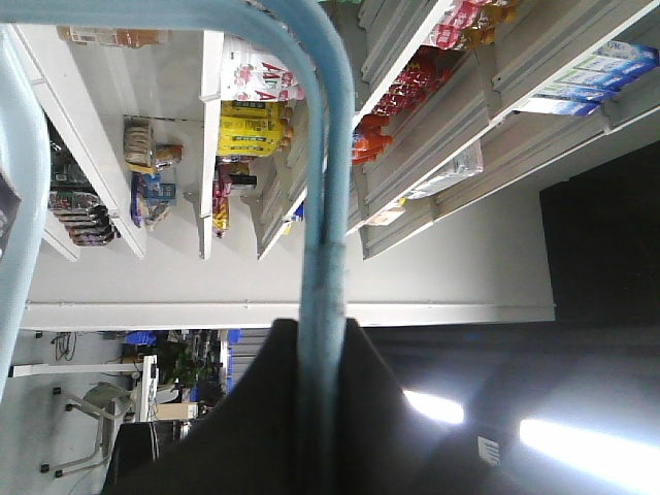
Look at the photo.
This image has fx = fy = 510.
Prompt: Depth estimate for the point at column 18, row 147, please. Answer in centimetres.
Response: 22.0 centimetres

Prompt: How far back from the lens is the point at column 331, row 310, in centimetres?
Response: 10.5 centimetres

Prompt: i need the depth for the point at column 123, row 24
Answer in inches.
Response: 4.9 inches

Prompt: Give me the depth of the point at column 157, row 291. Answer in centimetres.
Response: 276.4 centimetres

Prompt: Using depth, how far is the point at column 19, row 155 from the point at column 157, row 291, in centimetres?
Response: 267.4 centimetres

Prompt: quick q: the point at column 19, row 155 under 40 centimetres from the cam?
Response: Yes

